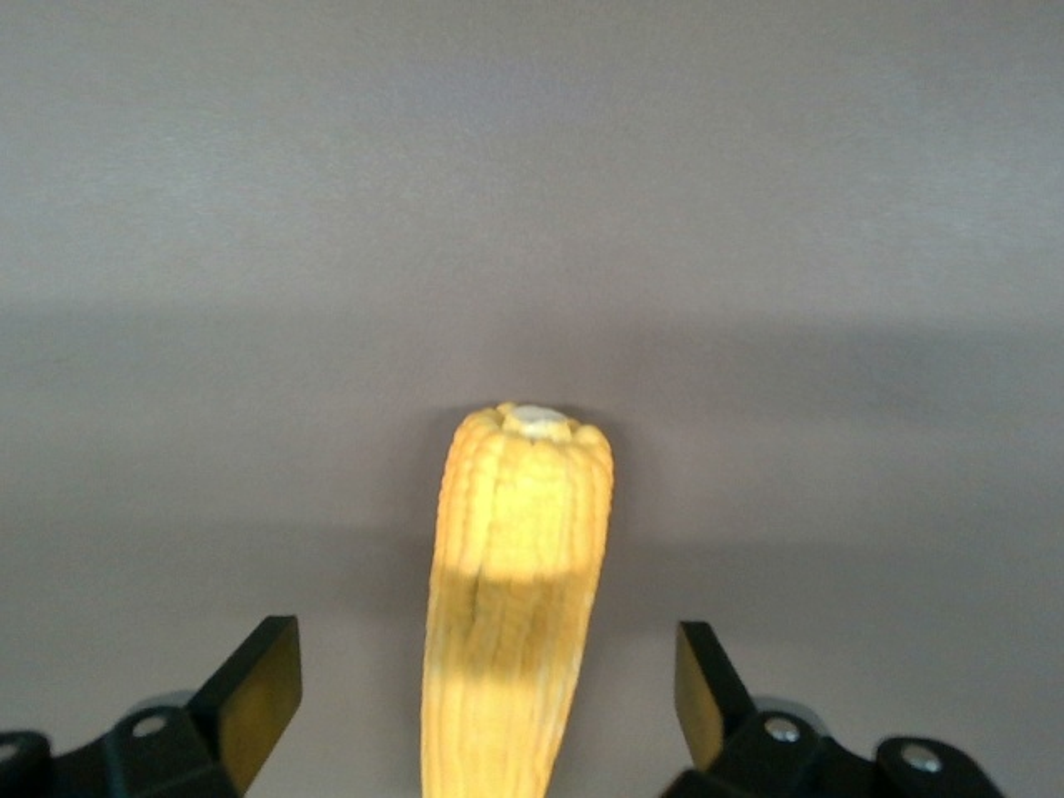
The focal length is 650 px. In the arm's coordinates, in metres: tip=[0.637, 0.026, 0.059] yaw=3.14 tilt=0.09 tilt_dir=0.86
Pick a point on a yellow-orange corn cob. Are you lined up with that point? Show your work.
Yellow-orange corn cob: pixel (526, 489)
Spot straight below the gripper: (500, 603)
Error right in the picture ~ 0.008 m
Error up in the picture ~ 0.032 m
Picture right, in the arm's axes = (cos(yaw), sin(yaw)) = (cos(3.14), sin(3.14)) = (-1.000, 0.002)
Picture up, in the arm's axes = (-sin(yaw), cos(yaw)) = (-0.002, -1.000)
Move = error right * picture right + error up * picture up = 0.008 * (-1.000, 0.002) + 0.032 * (-0.002, -1.000) = (-0.008, -0.032) m
Goal = tip + move = (0.637, 0.026) + (-0.008, -0.032) = (0.629, -0.006) m
Length of the move = sqrt((-0.008)**2 + (-0.032)**2) = 0.033 m
Lined up (within 0.02 m)? 0.033 >= 0.02, so no
